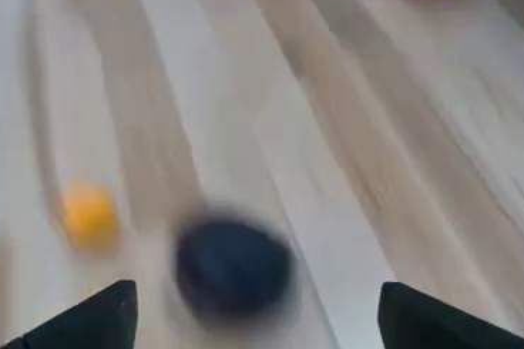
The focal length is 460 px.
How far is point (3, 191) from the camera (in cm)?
29.8
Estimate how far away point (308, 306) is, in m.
0.246
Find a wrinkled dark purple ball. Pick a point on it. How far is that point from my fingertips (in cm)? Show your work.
Where the fingertips would meet: pixel (261, 302), depth ≈ 10.9 cm
Wrinkled dark purple ball: pixel (232, 261), depth ≈ 20.0 cm
Ahead = object depth - fingertip depth = 20.0 - 10.9 = 9.1 cm
Right of the fingertips ≈ -0.4 cm
Down from the fingertips ≈ -0.2 cm
Distance = sqrt(ahead^2 + right^2 + down^2) = sqrt(9.1^2 + (-0.4)^2 + (-0.2)^2) = 9.1 cm
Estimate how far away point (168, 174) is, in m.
0.297
